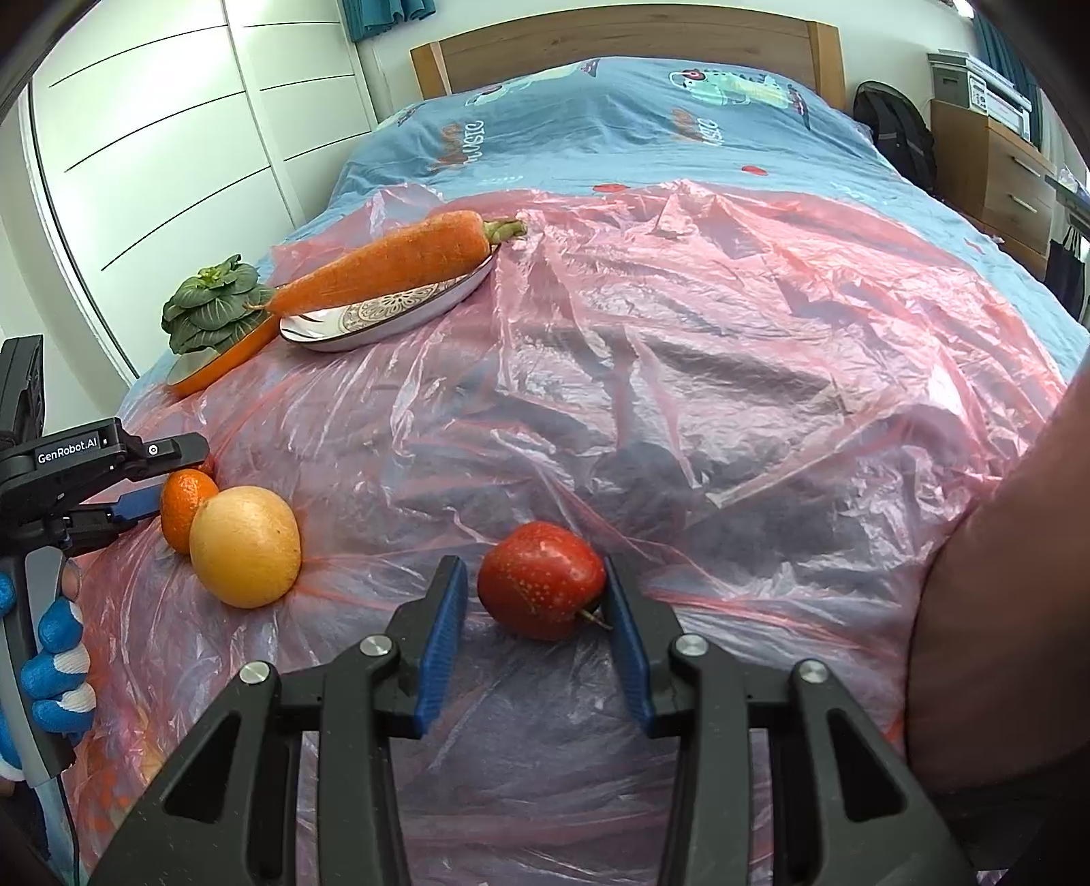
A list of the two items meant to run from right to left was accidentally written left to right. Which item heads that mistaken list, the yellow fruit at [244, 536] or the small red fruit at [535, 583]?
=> the yellow fruit
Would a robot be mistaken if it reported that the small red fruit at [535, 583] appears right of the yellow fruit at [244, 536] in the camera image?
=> no
